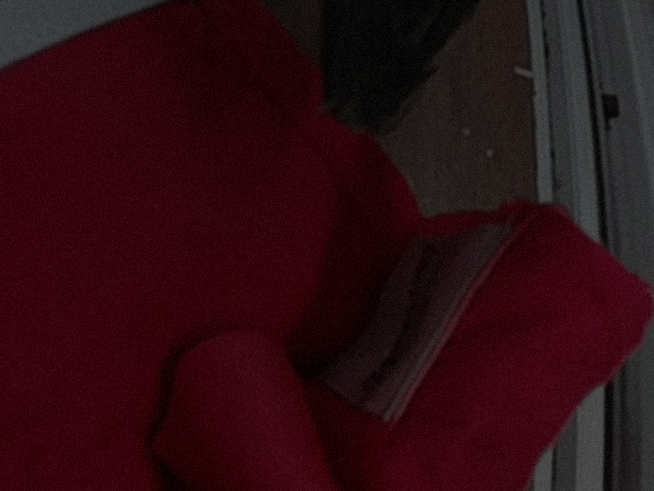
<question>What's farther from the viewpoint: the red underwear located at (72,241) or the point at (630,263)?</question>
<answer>That would be the point at (630,263).</answer>
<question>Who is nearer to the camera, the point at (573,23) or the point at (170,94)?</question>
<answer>The point at (170,94) is in front.</answer>
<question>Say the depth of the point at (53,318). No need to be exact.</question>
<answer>Looks like 9 cm.</answer>
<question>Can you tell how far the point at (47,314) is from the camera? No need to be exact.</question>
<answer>9 cm from the camera.</answer>
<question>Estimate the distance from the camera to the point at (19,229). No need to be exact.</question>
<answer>It's 9 cm away.</answer>
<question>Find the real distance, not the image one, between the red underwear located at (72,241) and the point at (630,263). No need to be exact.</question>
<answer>The distance is about 15 cm.</answer>
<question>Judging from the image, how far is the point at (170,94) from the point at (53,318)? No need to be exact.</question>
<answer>They're about 4 cm apart.</answer>
